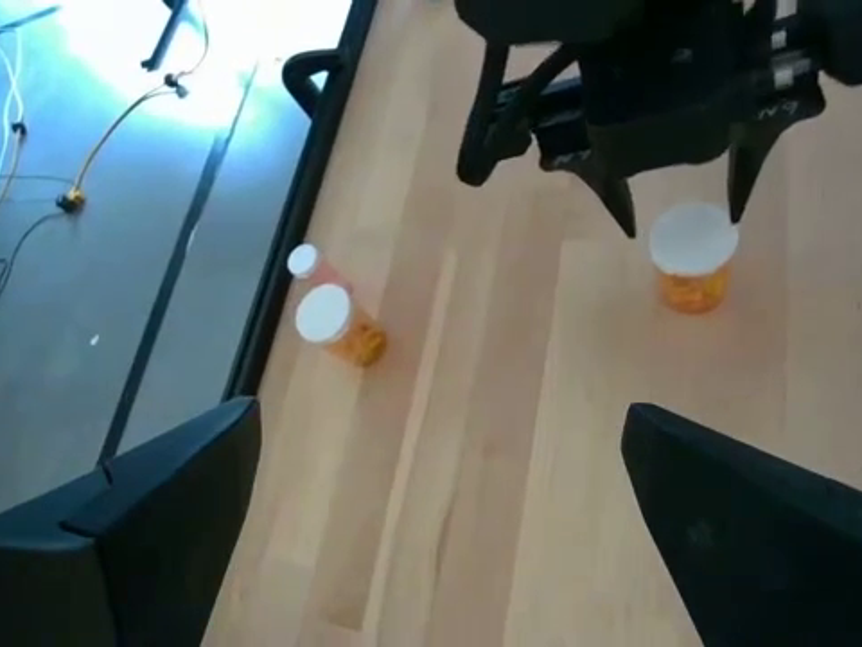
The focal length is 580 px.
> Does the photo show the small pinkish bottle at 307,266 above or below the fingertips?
above
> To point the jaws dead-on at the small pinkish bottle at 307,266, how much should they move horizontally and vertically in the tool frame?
left: 7.6 cm, then down: 5.2 cm
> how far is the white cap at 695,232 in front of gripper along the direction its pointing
around 22.6 cm
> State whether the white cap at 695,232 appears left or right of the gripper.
right
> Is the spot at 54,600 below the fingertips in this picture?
yes
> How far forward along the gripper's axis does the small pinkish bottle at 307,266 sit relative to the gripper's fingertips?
around 34.1 cm
